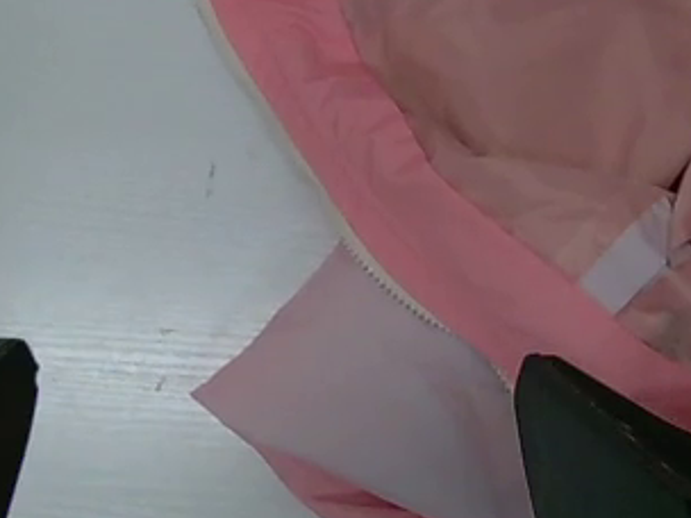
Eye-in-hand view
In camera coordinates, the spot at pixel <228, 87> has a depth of 44.5 cm.
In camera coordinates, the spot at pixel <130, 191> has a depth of 43.8 cm.
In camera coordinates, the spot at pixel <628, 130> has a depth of 37.1 cm.
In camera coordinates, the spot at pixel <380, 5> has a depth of 41.7 cm.
